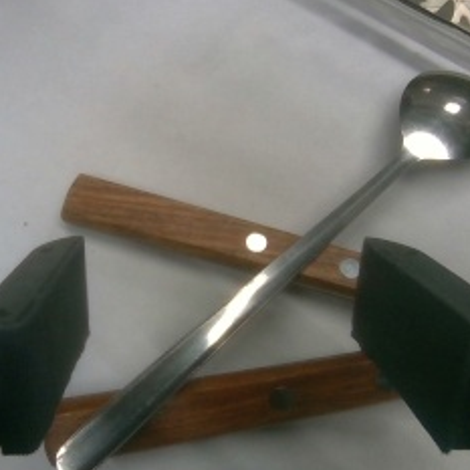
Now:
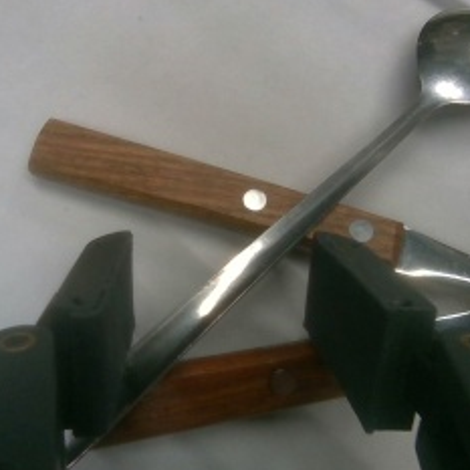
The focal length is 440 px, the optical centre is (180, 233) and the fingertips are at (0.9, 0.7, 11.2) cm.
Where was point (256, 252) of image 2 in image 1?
[257, 286]
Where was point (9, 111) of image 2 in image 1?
[44, 168]
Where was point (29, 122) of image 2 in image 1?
[61, 177]
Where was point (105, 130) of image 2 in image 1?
[127, 183]
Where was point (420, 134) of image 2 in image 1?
[403, 182]
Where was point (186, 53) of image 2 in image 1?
[196, 115]
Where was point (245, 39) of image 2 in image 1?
[247, 101]
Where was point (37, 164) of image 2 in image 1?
[68, 213]
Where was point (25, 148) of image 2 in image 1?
[58, 199]
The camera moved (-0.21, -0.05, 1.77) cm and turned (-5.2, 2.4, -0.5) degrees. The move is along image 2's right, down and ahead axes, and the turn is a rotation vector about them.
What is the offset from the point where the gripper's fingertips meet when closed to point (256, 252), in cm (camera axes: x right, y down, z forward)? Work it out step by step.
In image 1: (257, 286)
Lens distortion: small
Corrected for the turn = (257, 286) rotated by (5.2, -2.4, 0.5) degrees = (237, 246)
Parallax in x = 237 - 256 = -19 px
Pixels from centre = 237 - 180 = 57 px
Depth = (focal length × move right - pixels from centre × move ahead) / parallax = (440 × (-0.21) - 57 × 1.77) / (-19) = (-92.4 - 100.89) / (-19) = -193.29 / (-19) = 10.2 cm
Right of the camera = (x - centre x) × depth / focal length = (256 - 180) × 10.2 / 440 = 1.8 cm
Down from the camera = (y - centre y) × depth / focal length = (252 - 233) × 10.2 / 440 = 0.4 cm
Offset = (right, down, depth) - fingertips = (1.8, 0.4, 10.2) - (0.9, 0.7, 11.2) = (0.9, -0.3, -1.0) cm
Between the fingers? yes
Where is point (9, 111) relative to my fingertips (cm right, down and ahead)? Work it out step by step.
In image 1: (44, 168)
Lens distortion: small, but the parallax is too slight for a reliable depth
Estimated depth ≈ 13.2 cm
Right of the camera = (x - centre x) × depth / focal length = (9 - 180) × 13.2 / 440 = -5.1 cm
Down from the camera = (y - centre y) × depth / focal length = (111 - 233) × 13.2 / 440 = -3.7 cm
Offset = (right, down, depth) - fingertips = (-5.1, -3.7, 13.2) - (0.9, 0.7, 11.2) = (-6.0, -4.4, 2.0) cm
Between the fingers? no
